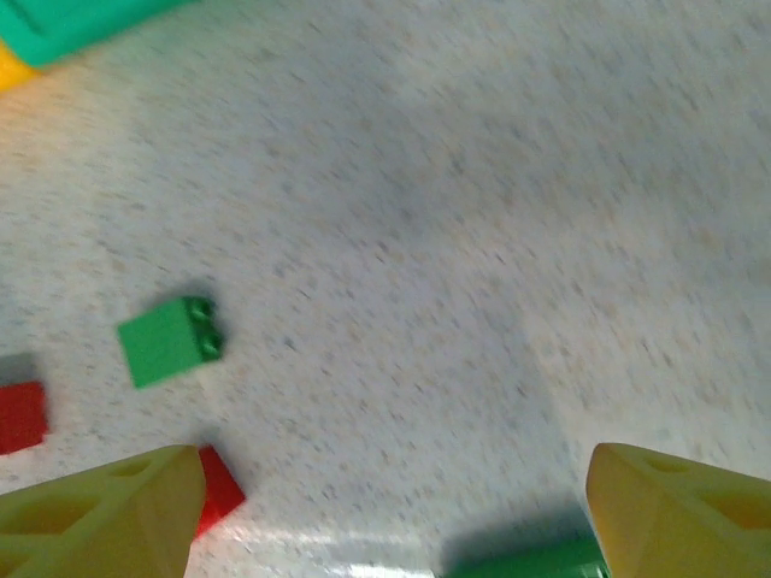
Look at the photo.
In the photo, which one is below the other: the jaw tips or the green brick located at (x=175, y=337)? the jaw tips
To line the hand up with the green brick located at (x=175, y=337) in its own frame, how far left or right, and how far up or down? left: 9.4 centimetres; down: 3.5 centimetres
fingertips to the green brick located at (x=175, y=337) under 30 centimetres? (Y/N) Y
